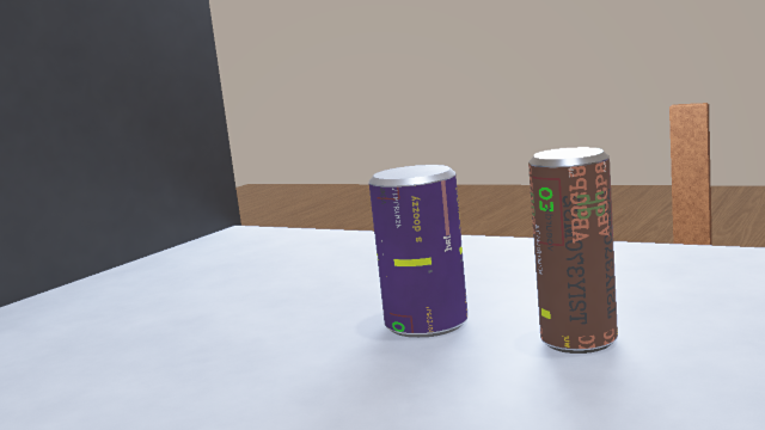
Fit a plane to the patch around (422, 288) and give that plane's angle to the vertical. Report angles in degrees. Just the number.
0
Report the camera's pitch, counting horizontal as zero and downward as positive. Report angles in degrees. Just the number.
12
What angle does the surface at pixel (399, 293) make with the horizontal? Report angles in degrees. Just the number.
90
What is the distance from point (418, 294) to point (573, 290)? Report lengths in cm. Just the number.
11.7
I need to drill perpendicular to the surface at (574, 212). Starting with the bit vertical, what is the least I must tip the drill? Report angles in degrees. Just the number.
90
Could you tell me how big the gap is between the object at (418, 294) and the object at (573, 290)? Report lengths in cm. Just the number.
6.4
